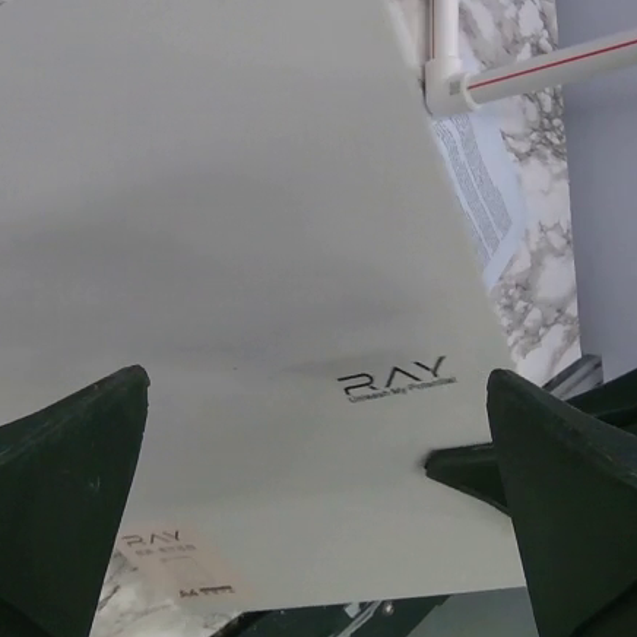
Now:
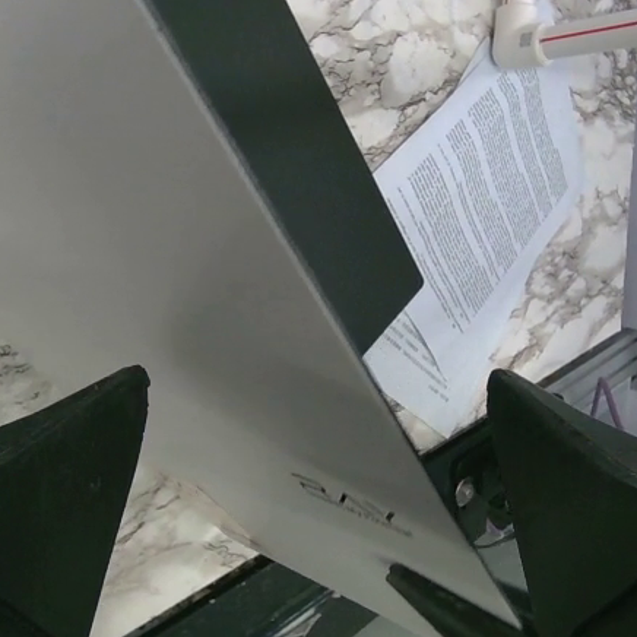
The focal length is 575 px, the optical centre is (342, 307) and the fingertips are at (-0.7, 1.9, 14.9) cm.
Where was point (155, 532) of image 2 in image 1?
[131, 596]
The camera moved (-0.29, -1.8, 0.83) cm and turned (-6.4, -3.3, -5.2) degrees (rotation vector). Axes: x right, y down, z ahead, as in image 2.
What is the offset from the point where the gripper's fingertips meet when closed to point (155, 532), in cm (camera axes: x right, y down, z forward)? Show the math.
Match in image 1: (131, 596)
Lens distortion: small
With the camera's turn undone = (131, 596) rotated by (6.4, 3.3, 5.2) degrees = (156, 498)
Shift in y = 498 - 532 = -34 px
Pixels from centre = 498 - 307 = 191 px
Depth = (focal length * move down - pixels from centre * move ahead) / shift = (575 * (-1.8) - 191 * 0.83) / (-34) = (-1035 - 158.53) / (-34) = -1193.53 / (-34) = 35.1 cm
Right of the camera = (x - centre x) * depth / focal length = (155 - 342) * 35.1 / 575 = -11.4 cm
Down from the camera = (y - centre y) * depth / focal length = (532 - 307) * 35.1 / 575 = 13.7 cm
From the fingertips = (right, down, depth) - fingertips = (-11.4, 13.7, 35.1) - (-0.7, 1.9, 14.9) = (-10.7, 11.8, 20.2) cm
If I closed now, would that point be between the fingertips? no
